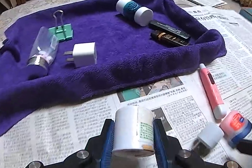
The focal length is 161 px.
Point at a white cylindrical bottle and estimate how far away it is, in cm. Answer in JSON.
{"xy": [133, 131], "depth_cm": 9.7}
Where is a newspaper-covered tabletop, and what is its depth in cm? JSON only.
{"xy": [62, 137], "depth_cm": 15.2}
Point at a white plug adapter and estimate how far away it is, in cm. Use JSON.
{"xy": [83, 54], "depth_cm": 19.4}
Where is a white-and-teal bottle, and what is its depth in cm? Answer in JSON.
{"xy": [134, 11], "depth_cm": 27.4}
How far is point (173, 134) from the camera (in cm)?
16.3
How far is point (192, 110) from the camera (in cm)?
18.4
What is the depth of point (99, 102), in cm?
18.3
